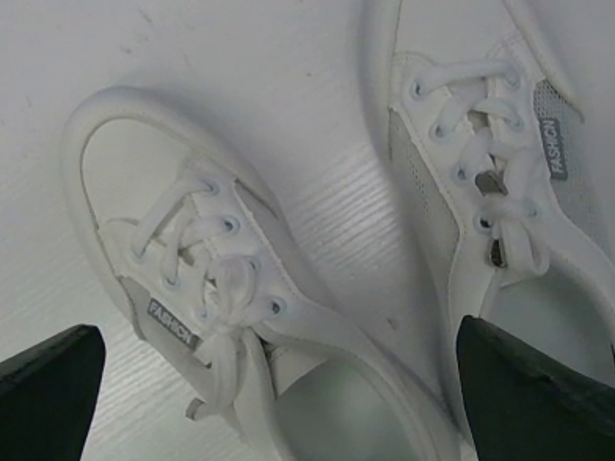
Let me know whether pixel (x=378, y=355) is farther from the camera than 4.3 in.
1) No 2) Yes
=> 2)
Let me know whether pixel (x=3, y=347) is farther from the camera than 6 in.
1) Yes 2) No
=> 1)
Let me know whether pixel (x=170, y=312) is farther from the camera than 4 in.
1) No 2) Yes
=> 2)
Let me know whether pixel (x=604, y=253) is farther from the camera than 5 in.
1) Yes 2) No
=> 1)
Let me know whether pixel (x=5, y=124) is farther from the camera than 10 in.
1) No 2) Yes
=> 2)
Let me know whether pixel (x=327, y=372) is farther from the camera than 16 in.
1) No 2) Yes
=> 1)
